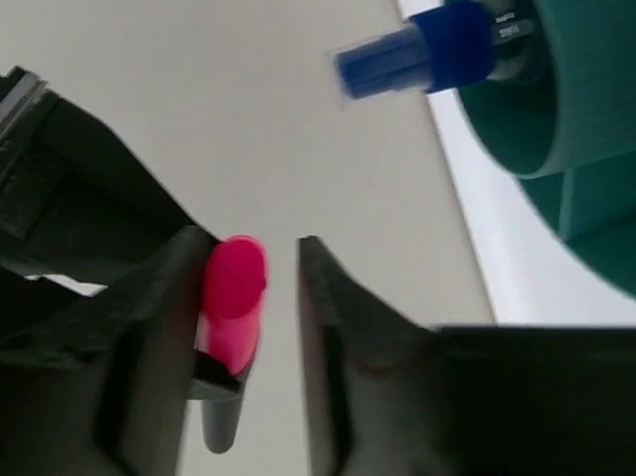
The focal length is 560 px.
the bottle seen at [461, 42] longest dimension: 5 centimetres
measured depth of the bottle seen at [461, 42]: 14 centimetres
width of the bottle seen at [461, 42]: 2 centimetres
